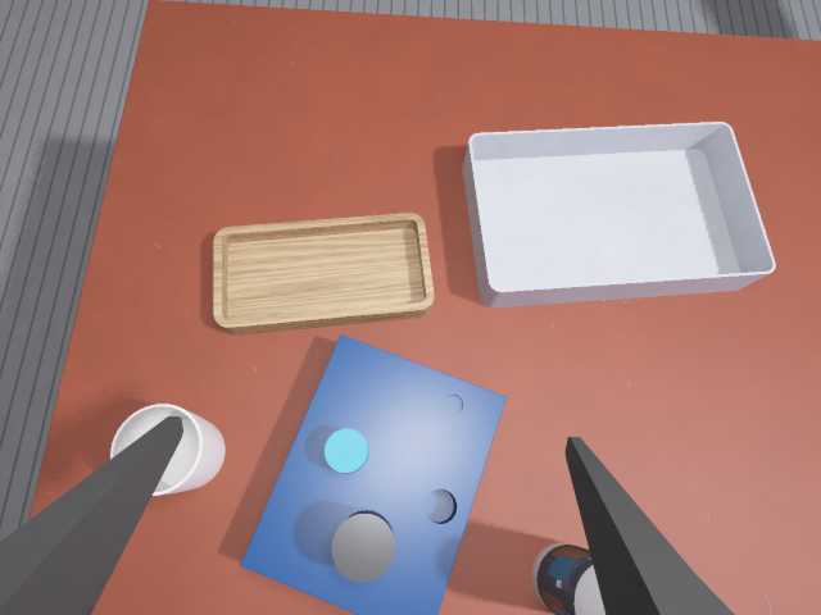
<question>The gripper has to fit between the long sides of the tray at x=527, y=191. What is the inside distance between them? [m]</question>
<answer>Approx. 0.149 meters.</answer>
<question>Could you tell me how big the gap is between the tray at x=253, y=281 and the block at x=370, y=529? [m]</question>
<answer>Approx. 0.017 meters.</answer>
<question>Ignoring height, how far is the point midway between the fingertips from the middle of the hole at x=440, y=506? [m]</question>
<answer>Approx. 0.054 meters.</answer>
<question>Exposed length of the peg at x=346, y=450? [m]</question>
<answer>Approx. 0.024 meters.</answer>
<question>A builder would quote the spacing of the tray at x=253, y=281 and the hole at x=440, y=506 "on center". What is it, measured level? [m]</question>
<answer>Approx. 0.214 meters.</answer>
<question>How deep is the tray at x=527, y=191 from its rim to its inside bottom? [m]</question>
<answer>Approx. 0.041 meters.</answer>
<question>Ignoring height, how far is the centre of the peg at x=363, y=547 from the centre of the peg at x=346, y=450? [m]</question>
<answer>Approx. 0.063 meters.</answer>
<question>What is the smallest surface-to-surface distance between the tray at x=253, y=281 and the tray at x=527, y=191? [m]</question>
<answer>Approx. 0.044 meters.</answer>
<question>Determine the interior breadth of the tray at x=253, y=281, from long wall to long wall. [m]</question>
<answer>Approx. 0.078 meters.</answer>
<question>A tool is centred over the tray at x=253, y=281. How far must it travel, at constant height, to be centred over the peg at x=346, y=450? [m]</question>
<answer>Approx. 0.156 meters.</answer>
